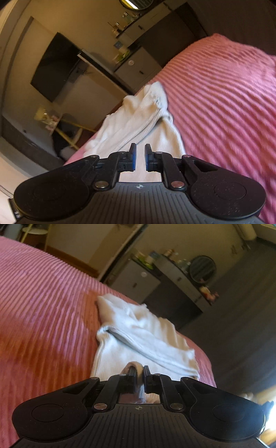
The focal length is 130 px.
Need to know how much deeper the white cabinet at pixel [136, 282] is than the pink ribbed bedcover at pixel [43, 310]. Answer: Around 104.5 cm
Need depth of the point at [196, 312] from the camera. Answer: Around 166.5 cm
Estimate depth: the point at [148, 365]. Answer: Around 31.3 cm
Determine whether the point at [123, 276] or the point at [181, 302] is closer to the camera. Answer: The point at [123, 276]
